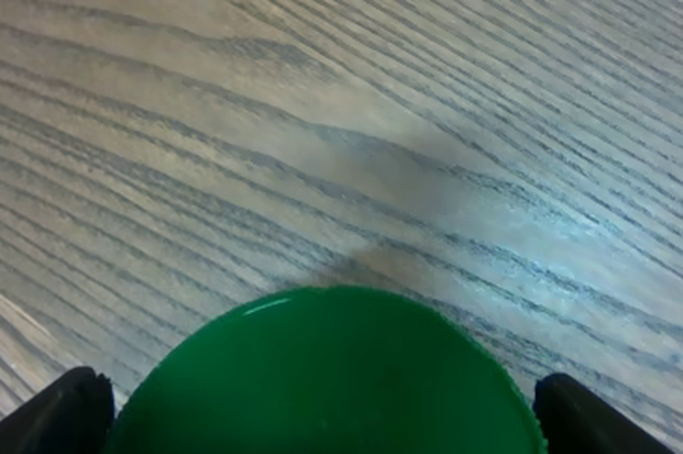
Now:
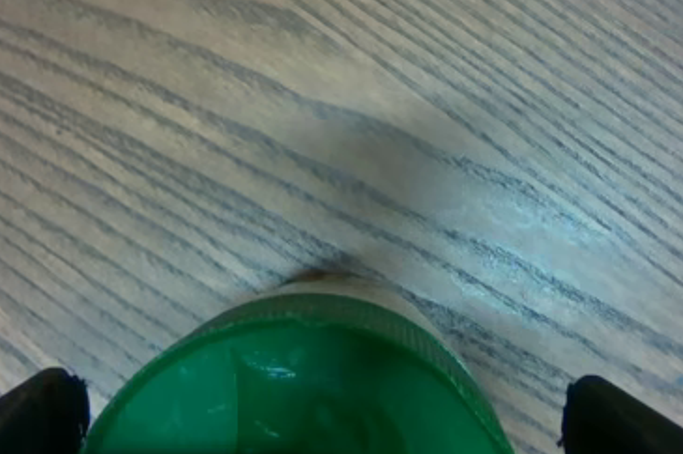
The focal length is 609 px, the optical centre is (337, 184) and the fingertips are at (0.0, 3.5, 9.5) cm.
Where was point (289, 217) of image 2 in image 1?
[302, 232]
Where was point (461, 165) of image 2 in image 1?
[455, 173]
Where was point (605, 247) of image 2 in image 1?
[594, 239]
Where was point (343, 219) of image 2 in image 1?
[351, 230]
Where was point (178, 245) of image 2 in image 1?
[204, 265]
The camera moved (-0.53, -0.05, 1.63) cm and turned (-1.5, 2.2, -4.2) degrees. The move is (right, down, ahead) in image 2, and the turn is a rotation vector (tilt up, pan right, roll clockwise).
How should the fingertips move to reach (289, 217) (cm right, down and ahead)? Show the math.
Same point in image 1: (302, 232)
Lens distortion: small
With the camera's turn undone = (302, 232) rotated by (1.5, -2.2, 4.2) degrees = (276, 213)
Parallax in x = 276 - 289 = -13 px
Pixels from centre = 276 - 337 = -61 px
Depth = (focal length * move right - pixels from centre * move ahead) / parallax = (609 * (-0.53) - (-61) * 1.63) / (-13) = (-322.77 - (-99.43)) / (-13) = -223.34 / (-13) = 17.2 cm
Right of the camera = (x - centre x) * depth / focal length = (289 - 337) * 17.2 / 609 = -1.4 cm
Down from the camera = (y - centre y) * depth / focal length = (217 - 184) * 17.2 / 609 = 0.9 cm
Offset = (right, down, depth) - fingertips = (-1.4, 0.9, 17.2) - (0.0, 3.5, 9.5) = (-1.4, -2.6, 7.7) cm
Between the fingers? no
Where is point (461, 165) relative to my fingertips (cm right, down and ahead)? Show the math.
Same point in image 1: (455, 173)
Lens distortion: small
With the camera's turn undone = (455, 173) rotated by (1.5, -2.2, 4.2) degrees = (432, 165)
Parallax in x = 432 - 461 = -29 px
Pixels from centre = 432 - 337 = 95 px
Depth = (focal length * move right - pixels from centre * move ahead) / parallax = (609 * (-0.53) - 95 * 1.63) / (-29) = (-322.77 - 154.85) / (-29) = -477.62 / (-29) = 16.5 cm
Right of the camera = (x - centre x) * depth / focal length = (461 - 337) * 16.5 / 609 = 3.4 cm
Down from the camera = (y - centre y) * depth / focal length = (165 - 184) * 16.5 / 609 = -0.5 cm
Offset = (right, down, depth) - fingertips = (3.4, -0.5, 16.5) - (0.0, 3.5, 9.5) = (3.4, -4.0, 7.0) cm
Between the fingers? no
